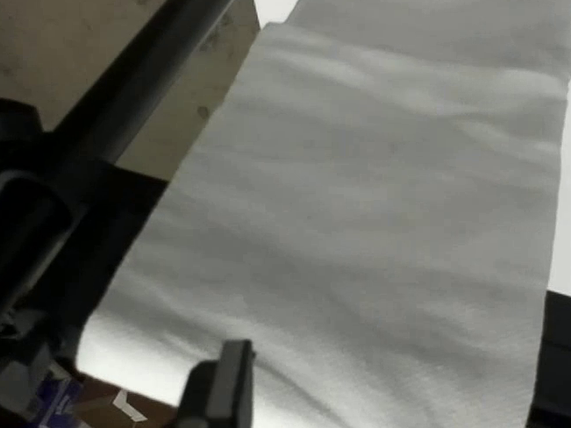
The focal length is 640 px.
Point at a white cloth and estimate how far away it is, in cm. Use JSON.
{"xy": [374, 220], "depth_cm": 24.4}
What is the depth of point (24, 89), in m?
1.75
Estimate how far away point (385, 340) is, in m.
0.21
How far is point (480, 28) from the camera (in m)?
0.31
